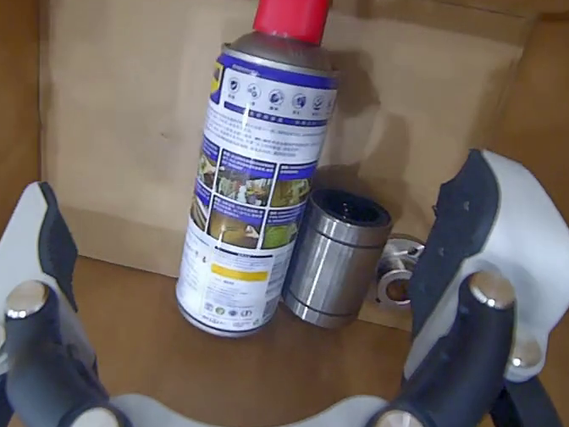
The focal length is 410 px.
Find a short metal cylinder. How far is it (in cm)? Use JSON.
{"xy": [334, 264], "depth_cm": 22.3}
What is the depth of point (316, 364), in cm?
24.5
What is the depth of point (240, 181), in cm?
19.9
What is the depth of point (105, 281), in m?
0.291
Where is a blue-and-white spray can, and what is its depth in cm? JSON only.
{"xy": [258, 189], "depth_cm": 19.9}
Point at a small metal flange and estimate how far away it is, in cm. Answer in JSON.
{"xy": [397, 274], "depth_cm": 25.2}
